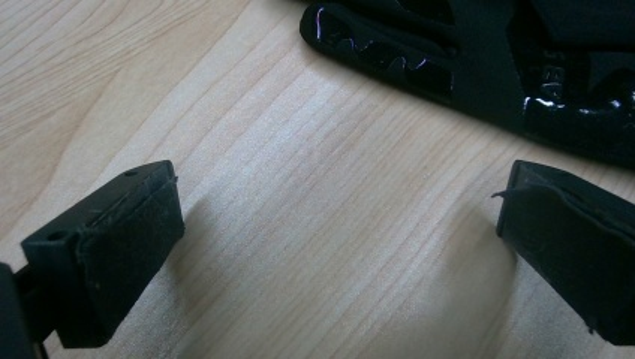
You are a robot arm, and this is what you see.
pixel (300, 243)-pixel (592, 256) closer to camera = pixel (592, 256)
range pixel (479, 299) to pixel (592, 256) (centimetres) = 3.4
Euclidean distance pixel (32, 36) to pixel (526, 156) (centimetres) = 18.6
